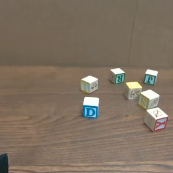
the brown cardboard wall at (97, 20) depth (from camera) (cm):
56.2
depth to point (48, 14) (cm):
55.5
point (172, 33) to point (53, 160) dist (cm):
49.6
